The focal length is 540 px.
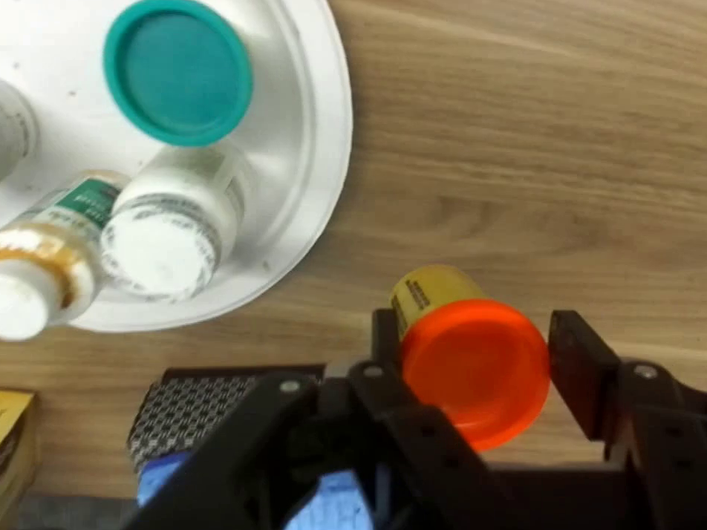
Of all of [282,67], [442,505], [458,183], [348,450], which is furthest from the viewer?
[458,183]

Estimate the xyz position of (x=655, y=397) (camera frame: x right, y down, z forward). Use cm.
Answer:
(6.3, 2.8, 11.1)

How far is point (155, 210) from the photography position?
0.623 ft

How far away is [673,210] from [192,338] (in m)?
0.28

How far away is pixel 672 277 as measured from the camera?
0.30 meters

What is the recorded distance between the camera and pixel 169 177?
0.677ft

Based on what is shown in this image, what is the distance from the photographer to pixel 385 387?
118mm

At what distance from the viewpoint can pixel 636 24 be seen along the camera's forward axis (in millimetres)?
241

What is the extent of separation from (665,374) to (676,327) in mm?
238

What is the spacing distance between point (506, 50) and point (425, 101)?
0.04 meters

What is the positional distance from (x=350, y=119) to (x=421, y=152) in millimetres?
45

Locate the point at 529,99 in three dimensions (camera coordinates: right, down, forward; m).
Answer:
(0.084, -0.079, 0.256)

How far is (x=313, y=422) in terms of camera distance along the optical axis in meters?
0.11

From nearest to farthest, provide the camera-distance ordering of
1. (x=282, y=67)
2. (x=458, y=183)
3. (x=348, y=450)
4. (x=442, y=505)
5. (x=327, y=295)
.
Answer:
(x=442, y=505) < (x=348, y=450) < (x=282, y=67) < (x=458, y=183) < (x=327, y=295)

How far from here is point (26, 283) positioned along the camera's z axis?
191mm

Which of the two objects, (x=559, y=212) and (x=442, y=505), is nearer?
(x=442, y=505)

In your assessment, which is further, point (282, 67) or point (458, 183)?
point (458, 183)

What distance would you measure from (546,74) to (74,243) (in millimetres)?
214

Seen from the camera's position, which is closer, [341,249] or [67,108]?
[67,108]

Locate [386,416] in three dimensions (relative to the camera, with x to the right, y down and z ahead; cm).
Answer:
(0.6, 2.8, 10.0)

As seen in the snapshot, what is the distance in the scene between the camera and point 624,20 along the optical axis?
24.1 cm

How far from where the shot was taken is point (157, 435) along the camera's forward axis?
0.914 feet

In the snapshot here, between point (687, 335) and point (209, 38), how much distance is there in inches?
12.32
